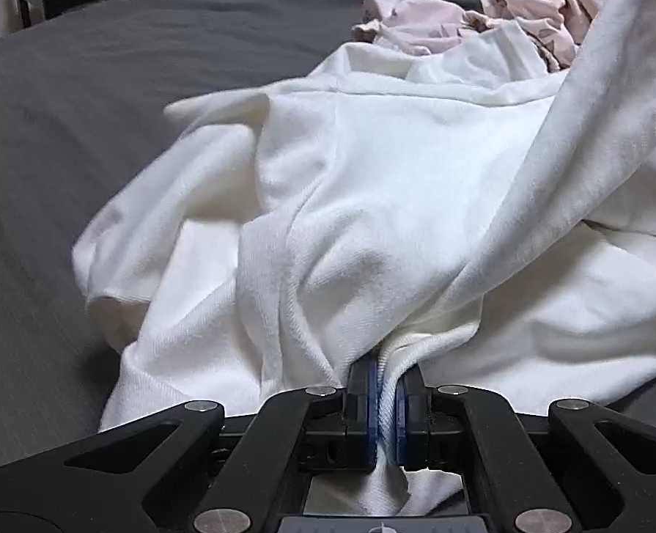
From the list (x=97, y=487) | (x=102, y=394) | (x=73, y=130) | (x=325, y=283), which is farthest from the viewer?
(x=73, y=130)

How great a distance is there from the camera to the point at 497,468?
0.073 meters

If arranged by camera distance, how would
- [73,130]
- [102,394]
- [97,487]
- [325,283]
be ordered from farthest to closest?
[73,130] → [102,394] → [325,283] → [97,487]

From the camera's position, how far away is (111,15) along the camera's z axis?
1.738ft

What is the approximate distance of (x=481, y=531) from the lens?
6.0 centimetres

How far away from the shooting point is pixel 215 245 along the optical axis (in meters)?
0.173

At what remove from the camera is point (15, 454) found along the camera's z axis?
0.180 m

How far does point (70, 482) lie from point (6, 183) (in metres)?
0.302

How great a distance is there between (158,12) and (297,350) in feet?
1.708

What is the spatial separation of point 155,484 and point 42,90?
1.404 feet

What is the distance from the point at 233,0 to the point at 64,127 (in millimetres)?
285

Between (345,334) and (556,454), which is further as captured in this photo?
(345,334)

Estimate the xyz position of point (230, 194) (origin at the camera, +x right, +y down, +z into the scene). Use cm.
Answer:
(-3.1, -2.3, 17.5)

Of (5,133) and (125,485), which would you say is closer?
(125,485)

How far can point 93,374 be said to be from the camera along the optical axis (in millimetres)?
209

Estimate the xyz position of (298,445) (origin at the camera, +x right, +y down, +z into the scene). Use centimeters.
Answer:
(-0.5, 3.0, 9.0)

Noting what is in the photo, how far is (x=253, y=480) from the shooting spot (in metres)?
0.074

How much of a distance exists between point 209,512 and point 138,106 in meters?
0.360

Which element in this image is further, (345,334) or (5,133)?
(5,133)

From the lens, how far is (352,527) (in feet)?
0.207

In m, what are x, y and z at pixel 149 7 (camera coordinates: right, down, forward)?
(-0.204, -0.282, 0.545)

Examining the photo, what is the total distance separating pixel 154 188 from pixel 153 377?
6.4 cm

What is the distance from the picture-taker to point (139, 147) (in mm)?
333
